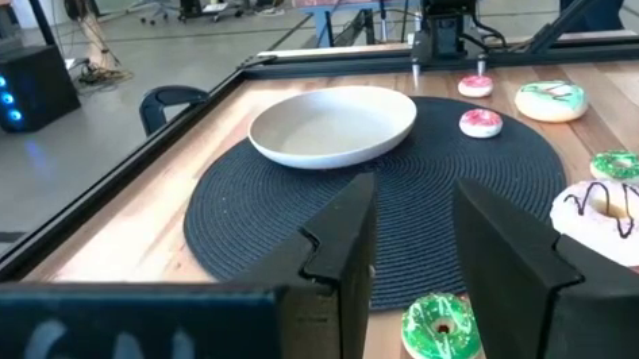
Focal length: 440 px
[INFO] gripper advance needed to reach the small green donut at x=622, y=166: 10.5 inches.
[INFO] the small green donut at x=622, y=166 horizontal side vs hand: Right.
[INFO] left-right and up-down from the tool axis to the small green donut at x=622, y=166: Right 8.2 inches and down 4.7 inches.
